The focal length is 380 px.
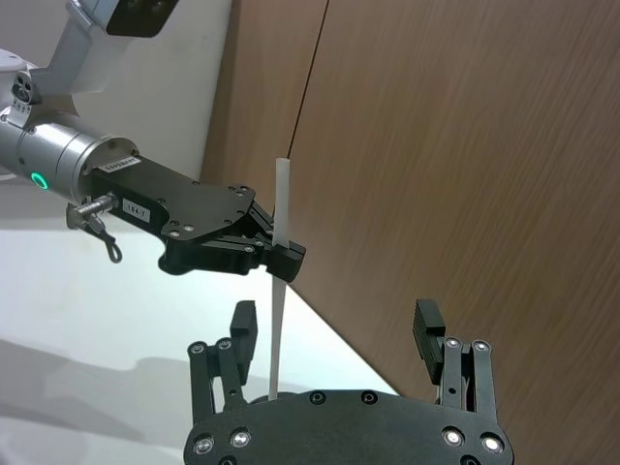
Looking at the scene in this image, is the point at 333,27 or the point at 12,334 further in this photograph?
the point at 333,27

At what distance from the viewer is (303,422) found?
0.113m

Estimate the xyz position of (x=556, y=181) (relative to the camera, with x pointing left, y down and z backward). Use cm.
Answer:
(-23.7, -4.9, -36.5)

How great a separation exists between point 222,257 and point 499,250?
1.042 feet

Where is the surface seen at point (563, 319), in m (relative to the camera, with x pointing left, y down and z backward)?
(-0.243, 0.084, -0.364)

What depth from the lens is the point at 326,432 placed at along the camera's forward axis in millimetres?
110

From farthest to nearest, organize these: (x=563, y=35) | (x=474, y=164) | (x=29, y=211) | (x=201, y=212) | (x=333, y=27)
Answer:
(x=29, y=211)
(x=333, y=27)
(x=474, y=164)
(x=563, y=35)
(x=201, y=212)

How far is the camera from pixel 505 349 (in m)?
0.408

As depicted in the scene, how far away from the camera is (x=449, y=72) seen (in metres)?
0.447

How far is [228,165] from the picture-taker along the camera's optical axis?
89.3cm

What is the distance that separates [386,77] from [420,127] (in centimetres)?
9.5

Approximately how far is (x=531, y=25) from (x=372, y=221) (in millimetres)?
290

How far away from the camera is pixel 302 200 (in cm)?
67.4

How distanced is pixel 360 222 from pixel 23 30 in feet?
2.197

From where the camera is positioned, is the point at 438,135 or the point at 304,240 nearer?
the point at 438,135

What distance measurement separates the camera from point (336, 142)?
0.601 metres

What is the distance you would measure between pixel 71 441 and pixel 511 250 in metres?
0.469

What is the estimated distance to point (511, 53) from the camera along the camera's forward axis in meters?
0.392

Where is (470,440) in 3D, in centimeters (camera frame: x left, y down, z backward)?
(-4.5, 5.9, -10.6)

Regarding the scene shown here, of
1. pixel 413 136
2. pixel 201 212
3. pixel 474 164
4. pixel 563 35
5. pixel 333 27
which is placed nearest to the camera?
pixel 201 212

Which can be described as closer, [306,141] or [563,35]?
[563,35]

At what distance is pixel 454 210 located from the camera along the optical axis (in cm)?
45.0

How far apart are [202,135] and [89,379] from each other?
658 millimetres
